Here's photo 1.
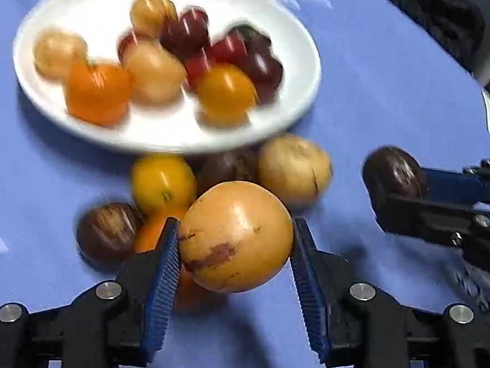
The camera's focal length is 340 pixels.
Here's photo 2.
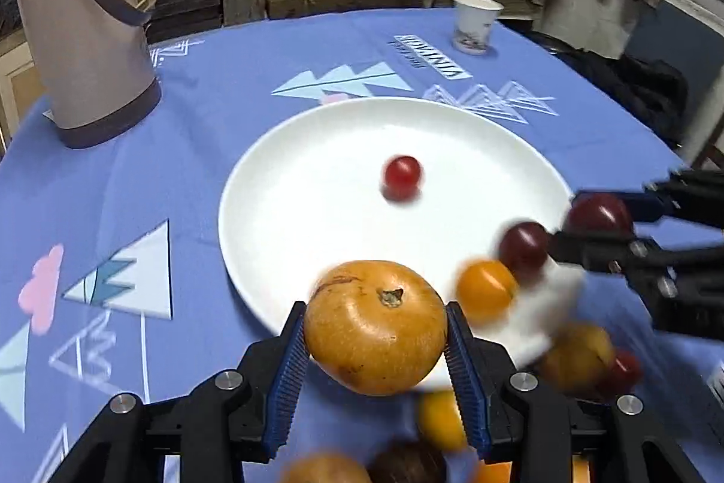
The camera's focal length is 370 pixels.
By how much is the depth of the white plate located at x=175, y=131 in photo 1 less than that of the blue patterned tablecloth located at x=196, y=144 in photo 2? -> 104 mm
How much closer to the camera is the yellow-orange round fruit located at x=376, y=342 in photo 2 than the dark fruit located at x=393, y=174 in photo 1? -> 48 mm
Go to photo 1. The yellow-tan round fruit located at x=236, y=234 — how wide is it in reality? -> 39 mm
